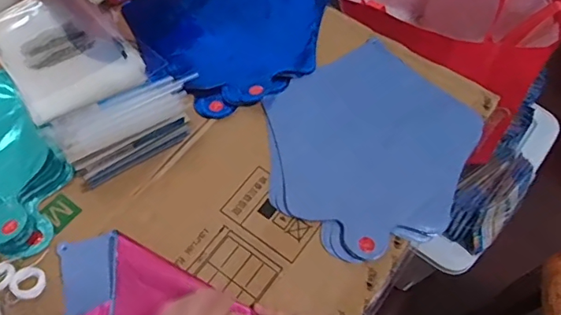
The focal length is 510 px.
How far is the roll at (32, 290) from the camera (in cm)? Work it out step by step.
Edges: (8, 283), (46, 283)
Actual span: about 3.4 cm
Span in pixels = 46 - 8 = 38 px
Depth = focal length * actual span / span in pixels = 510 * 3.4 / 38 = 45.6 cm
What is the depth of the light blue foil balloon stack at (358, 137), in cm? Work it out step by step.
Edges: (372, 39), (372, 259)
Actual span: about 24.2 cm
Span in pixels = 259 - 39 = 220 px
Depth = focal length * actual span / span in pixels = 510 * 24.2 / 220 = 56.1 cm
